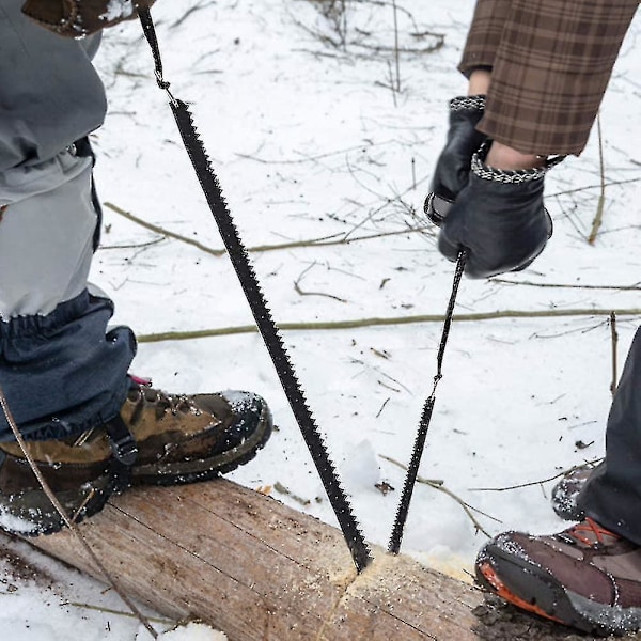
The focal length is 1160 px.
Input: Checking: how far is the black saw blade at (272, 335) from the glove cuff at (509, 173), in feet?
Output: 1.0 ft
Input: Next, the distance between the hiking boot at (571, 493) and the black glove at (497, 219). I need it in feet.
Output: 1.4 ft
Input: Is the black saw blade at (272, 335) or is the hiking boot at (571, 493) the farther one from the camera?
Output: the hiking boot
